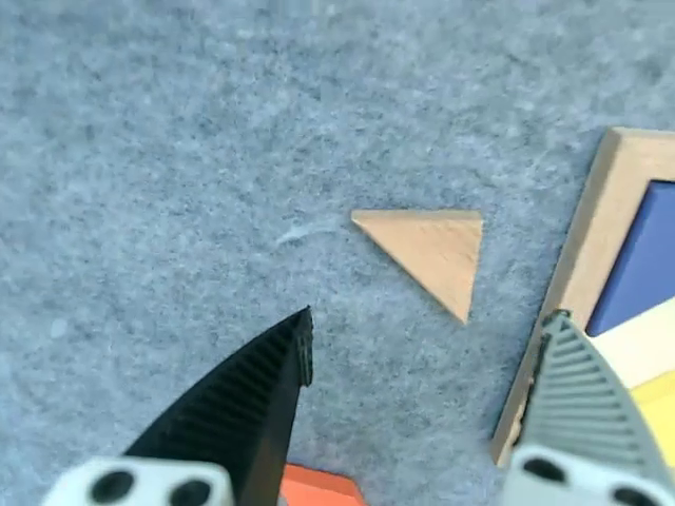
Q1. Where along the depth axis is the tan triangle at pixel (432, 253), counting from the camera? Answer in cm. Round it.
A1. 13 centimetres.

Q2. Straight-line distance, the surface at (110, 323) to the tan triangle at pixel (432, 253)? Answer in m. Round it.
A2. ~0.11 metres

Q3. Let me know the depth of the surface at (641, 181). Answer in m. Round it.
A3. Somewhere near 0.12 metres.

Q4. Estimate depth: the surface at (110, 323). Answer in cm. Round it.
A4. Approximately 16 centimetres.

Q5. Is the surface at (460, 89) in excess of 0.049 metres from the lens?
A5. Yes

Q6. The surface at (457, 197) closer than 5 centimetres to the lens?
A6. No

